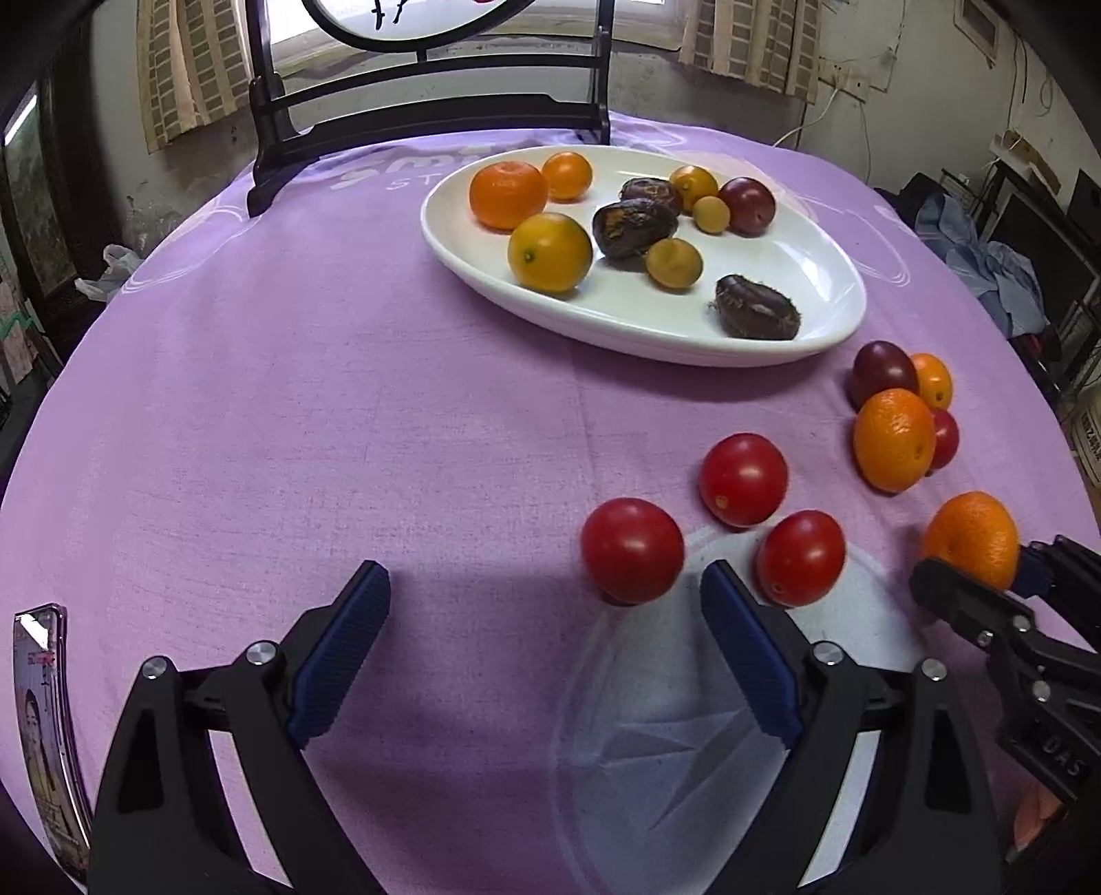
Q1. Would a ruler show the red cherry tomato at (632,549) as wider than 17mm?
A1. yes

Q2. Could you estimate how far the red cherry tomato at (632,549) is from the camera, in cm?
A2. 10.7cm

